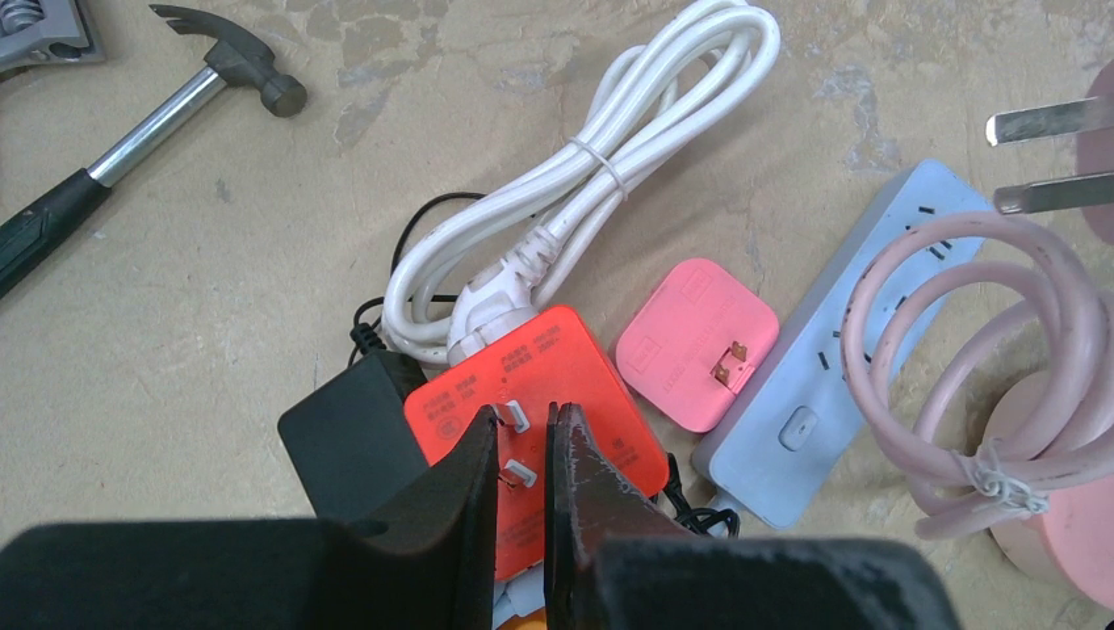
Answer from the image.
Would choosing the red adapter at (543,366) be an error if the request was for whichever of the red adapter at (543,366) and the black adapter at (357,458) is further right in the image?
no

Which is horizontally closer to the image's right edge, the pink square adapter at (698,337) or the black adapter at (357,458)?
the pink square adapter

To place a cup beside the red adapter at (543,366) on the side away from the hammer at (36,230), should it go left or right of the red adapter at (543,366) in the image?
right

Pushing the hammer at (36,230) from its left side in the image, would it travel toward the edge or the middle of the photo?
the middle

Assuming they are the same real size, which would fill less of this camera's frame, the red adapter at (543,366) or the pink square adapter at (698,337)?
the pink square adapter

